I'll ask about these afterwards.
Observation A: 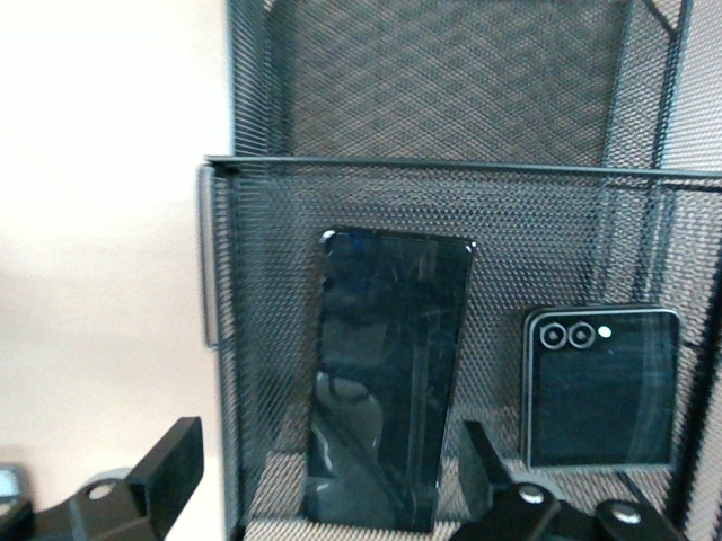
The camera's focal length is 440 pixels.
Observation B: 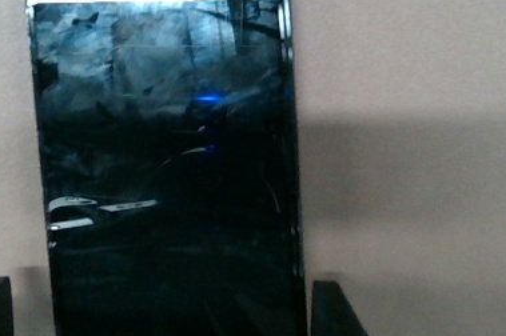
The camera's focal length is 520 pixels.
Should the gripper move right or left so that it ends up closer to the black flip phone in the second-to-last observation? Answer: right
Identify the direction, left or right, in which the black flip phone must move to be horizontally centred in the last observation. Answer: right
